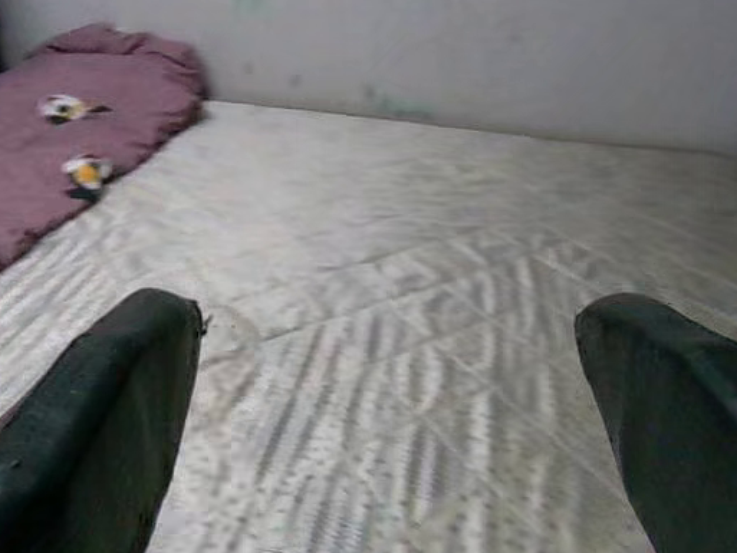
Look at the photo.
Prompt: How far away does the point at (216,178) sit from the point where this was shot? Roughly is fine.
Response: 1025mm

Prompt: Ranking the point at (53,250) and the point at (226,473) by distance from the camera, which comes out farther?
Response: the point at (53,250)

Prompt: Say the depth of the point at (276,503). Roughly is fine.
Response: 503mm

